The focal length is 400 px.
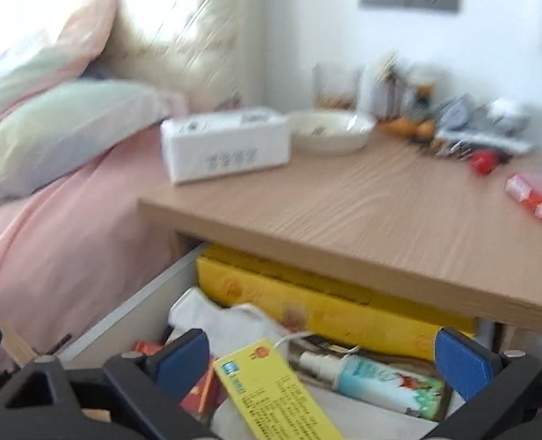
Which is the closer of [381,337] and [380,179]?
[381,337]

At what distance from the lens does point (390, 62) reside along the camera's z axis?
21.91 inches

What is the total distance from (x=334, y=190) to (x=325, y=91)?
27.6cm

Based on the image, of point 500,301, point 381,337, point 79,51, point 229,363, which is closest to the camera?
point 500,301

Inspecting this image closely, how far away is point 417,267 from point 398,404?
0.121 m

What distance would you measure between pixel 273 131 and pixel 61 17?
0.660 metres

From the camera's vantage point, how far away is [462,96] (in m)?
0.551

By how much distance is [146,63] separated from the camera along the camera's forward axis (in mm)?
721

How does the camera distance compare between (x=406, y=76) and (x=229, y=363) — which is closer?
(x=229, y=363)

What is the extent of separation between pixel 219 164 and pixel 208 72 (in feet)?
1.070

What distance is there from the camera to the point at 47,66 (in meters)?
0.602

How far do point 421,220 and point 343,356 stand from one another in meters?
0.142

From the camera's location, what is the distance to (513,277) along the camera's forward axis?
0.253 meters

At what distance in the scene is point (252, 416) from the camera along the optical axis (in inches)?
10.54

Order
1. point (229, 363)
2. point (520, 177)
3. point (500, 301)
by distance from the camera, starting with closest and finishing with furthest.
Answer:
point (500, 301) < point (229, 363) < point (520, 177)

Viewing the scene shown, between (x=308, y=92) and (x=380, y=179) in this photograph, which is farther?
(x=308, y=92)

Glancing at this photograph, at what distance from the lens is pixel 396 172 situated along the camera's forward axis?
1.453ft

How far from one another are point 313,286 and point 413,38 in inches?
19.38

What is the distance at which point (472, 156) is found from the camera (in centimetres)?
44.0

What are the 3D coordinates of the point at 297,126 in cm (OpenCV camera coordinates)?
(3.7, -13.7, 57.4)

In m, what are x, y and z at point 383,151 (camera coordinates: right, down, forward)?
(0.149, -0.094, 0.514)

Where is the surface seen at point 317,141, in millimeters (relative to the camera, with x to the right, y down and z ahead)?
(57, -99, 491)

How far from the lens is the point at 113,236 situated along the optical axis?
48.6 centimetres
